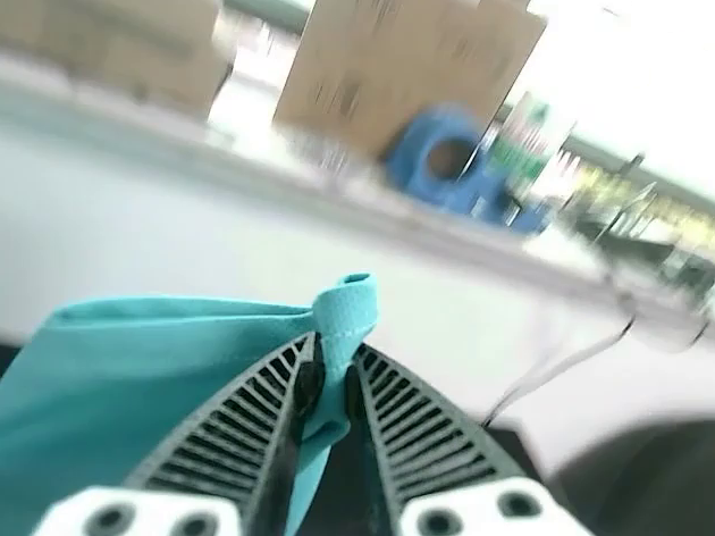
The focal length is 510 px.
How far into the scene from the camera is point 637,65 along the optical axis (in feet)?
2.976

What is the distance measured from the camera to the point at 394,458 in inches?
3.51

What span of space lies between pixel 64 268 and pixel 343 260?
0.263m

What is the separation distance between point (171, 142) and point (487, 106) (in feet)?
1.032

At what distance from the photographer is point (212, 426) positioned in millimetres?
97

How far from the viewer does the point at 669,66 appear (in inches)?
36.07

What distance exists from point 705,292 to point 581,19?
1.558 ft

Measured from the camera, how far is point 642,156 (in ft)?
3.282

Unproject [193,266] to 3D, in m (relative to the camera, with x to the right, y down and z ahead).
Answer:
(-0.160, -0.002, 0.501)

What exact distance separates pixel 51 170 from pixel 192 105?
129 mm

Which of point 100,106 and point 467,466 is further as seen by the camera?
point 100,106

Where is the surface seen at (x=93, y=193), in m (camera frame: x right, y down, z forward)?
(-0.229, -0.064, 0.446)

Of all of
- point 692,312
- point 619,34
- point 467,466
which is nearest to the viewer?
point 467,466

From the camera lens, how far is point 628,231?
69.2 centimetres

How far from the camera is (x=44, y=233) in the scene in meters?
0.458

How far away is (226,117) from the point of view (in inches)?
19.01

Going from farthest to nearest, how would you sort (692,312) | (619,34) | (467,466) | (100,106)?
1. (619,34)
2. (692,312)
3. (100,106)
4. (467,466)

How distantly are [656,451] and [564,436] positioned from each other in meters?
0.144

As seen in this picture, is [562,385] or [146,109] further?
[562,385]

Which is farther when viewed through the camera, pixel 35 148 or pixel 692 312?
pixel 692 312

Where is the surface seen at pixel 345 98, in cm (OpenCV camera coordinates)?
(-1.2, -16.8, 50.8)

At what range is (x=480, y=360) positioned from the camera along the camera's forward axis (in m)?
0.642

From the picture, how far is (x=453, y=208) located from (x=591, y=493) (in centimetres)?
58.1
